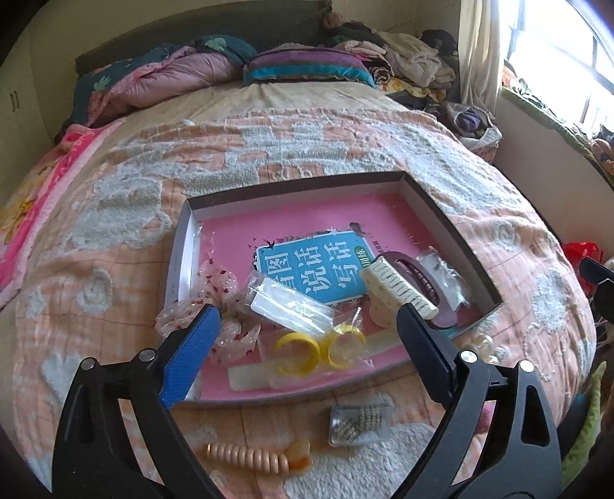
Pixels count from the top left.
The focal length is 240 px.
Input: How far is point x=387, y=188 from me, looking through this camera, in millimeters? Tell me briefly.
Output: Point x=387, y=188 sits 318 mm from the camera.
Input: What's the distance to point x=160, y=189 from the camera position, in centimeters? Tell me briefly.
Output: Measured from the camera, point x=160, y=189 is 31.9 cm away.
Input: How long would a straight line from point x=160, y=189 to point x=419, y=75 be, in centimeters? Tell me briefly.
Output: The Euclidean distance from point x=160, y=189 to point x=419, y=75 measures 164.6 cm.
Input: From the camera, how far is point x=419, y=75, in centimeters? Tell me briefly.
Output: Seen from the camera, point x=419, y=75 lies at a depth of 114.0 cm.
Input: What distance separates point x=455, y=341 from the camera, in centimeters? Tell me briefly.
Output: From the lens, point x=455, y=341 is about 18.5 cm away.
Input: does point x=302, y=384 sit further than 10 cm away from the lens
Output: Yep
